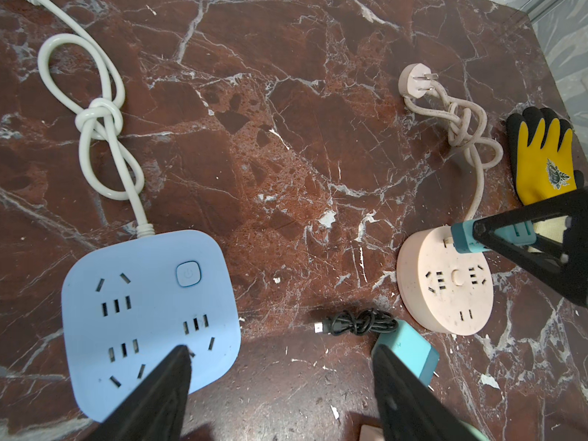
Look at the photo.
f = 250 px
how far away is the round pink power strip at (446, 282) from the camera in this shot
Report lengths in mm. 251 mm
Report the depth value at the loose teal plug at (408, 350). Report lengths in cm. 22.1 cm
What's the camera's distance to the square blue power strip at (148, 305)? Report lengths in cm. 15.3 cm
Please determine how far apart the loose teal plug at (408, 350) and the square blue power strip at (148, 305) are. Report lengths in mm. 211 mm
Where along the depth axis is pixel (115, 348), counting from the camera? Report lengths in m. 0.142 m
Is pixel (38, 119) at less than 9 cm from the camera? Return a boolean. false
